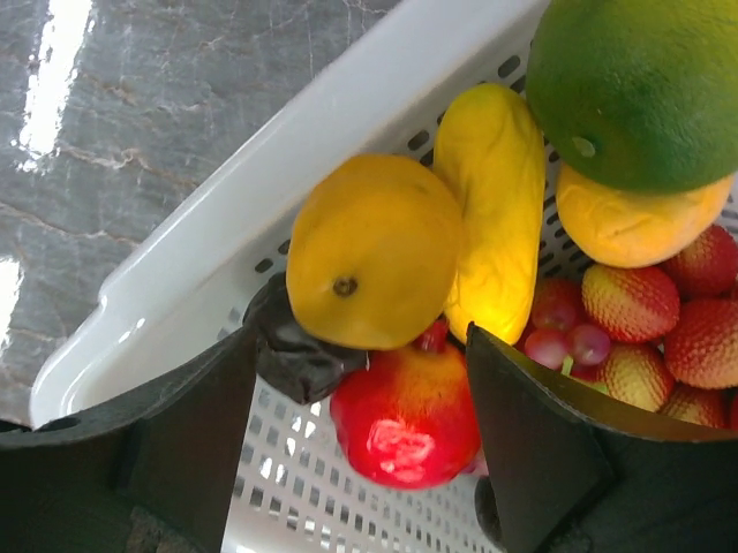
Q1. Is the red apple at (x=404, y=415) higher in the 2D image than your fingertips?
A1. no

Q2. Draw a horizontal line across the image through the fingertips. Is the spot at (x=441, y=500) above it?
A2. no

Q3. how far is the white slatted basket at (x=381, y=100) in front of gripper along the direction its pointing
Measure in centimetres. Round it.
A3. 1 centimetre

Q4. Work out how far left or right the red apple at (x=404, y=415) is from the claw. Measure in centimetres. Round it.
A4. right by 2 centimetres

